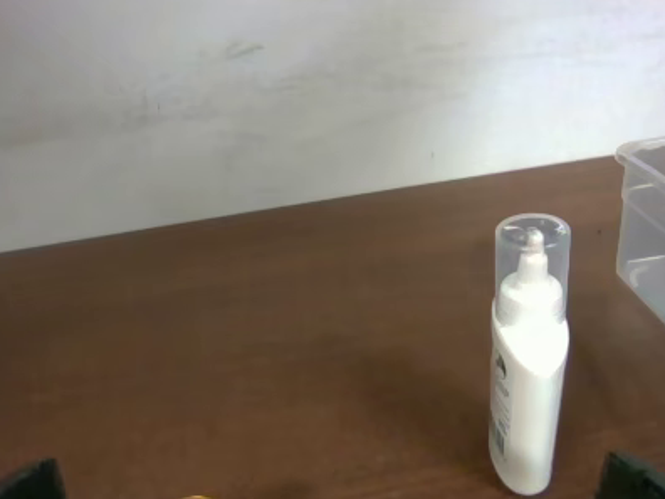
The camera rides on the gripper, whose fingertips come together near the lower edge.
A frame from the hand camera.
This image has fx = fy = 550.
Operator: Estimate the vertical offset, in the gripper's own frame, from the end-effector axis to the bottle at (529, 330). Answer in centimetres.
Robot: 4.1 centimetres down.
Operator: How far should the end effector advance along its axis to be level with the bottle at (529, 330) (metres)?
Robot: 0.125 metres.
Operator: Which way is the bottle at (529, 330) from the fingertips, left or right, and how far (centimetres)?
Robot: 8.1 centimetres right.
